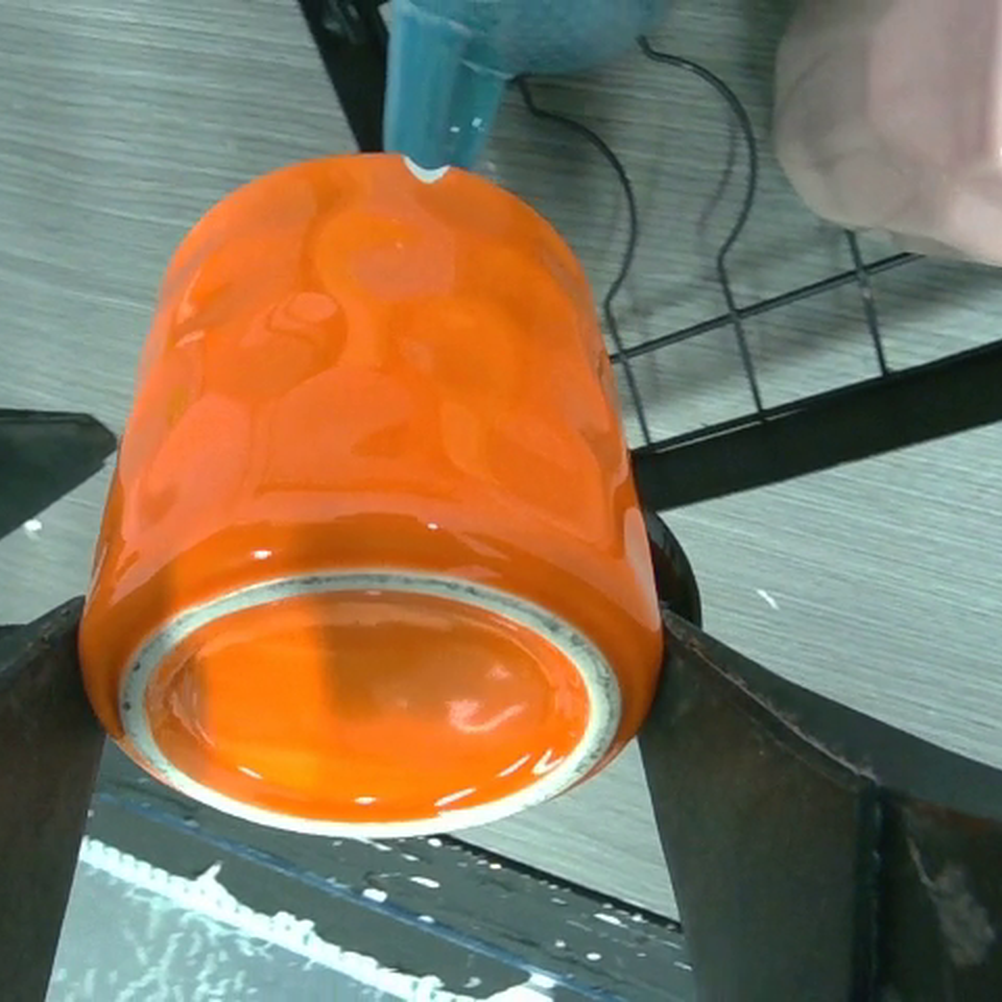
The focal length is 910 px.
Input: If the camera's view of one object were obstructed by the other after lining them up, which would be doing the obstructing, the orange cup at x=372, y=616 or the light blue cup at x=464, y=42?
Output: the orange cup
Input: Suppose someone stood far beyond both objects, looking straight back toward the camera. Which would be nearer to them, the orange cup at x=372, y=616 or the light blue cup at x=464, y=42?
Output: the light blue cup
